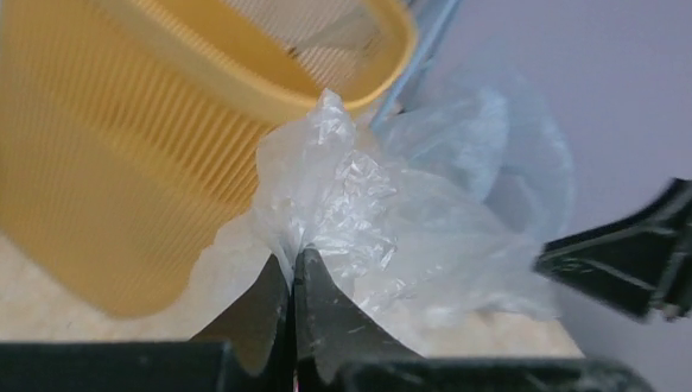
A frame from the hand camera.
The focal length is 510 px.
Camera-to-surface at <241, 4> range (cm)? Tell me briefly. The surface at <241, 4> sits about 46.5 centimetres away.
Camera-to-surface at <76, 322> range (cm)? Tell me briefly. It's 41.3 centimetres away.
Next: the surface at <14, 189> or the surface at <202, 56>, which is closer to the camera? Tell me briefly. Should be the surface at <202, 56>.
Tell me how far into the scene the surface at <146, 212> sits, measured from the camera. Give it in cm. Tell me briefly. Its depth is about 32.3 centimetres.
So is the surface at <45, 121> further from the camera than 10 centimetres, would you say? yes
